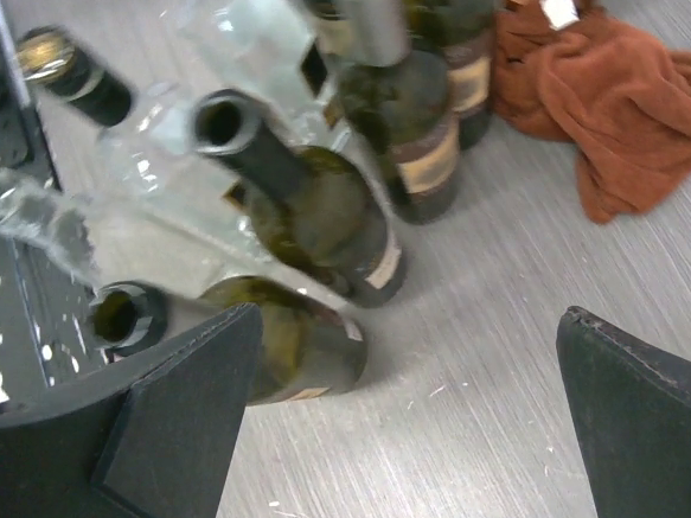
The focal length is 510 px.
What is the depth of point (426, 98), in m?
0.30
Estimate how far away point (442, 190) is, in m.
0.42
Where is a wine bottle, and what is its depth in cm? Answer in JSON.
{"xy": [394, 91], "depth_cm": 29.4}
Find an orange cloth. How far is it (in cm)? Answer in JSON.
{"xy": [645, 103], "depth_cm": 42.5}
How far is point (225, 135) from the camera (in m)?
0.20
